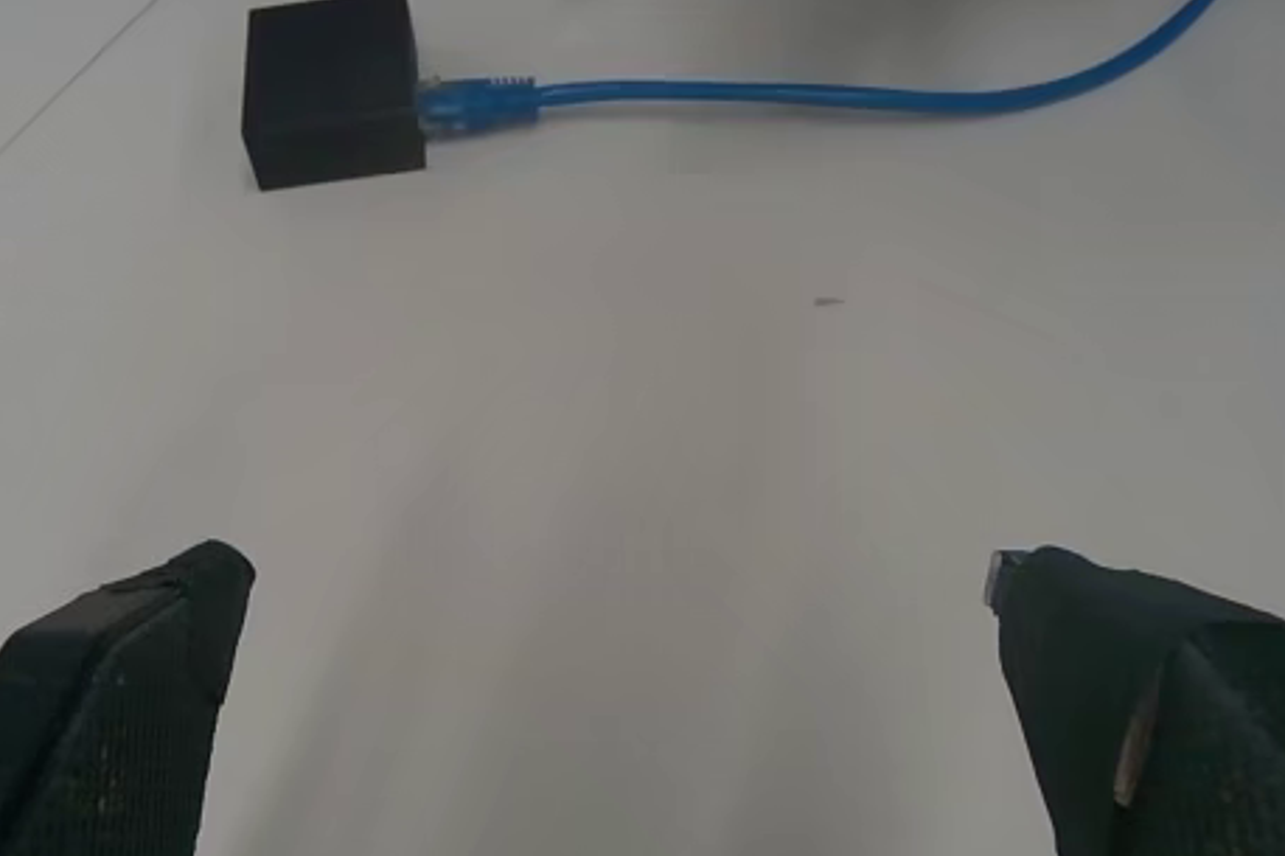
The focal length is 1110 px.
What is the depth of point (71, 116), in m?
0.296
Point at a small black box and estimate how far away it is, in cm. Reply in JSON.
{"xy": [335, 60], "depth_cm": 27.1}
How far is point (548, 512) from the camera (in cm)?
21.4
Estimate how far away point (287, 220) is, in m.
0.265
